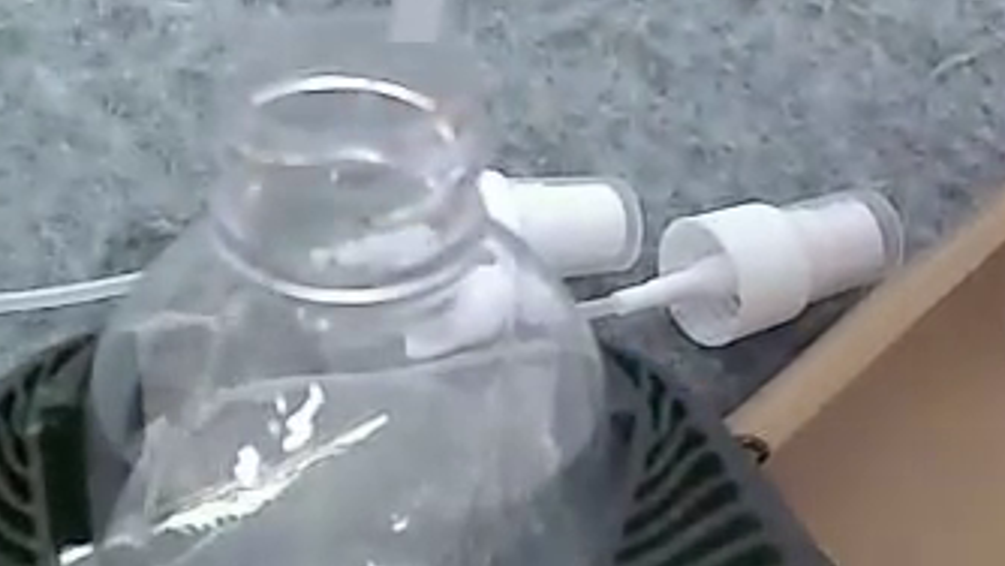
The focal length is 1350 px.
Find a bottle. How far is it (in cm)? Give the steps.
Pixel: (353, 416)
Endpoints: (100, 441), (606, 441)
Span in pixels = 606 - 100 = 506 px
Physical span ≈ 4.4 cm
Distance = focal length * physical span / span in pixels = 1350 * 4.4 / 506 = 11.7 cm
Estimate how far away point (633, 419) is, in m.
0.119
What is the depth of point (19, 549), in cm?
10.4
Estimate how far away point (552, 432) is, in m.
0.118
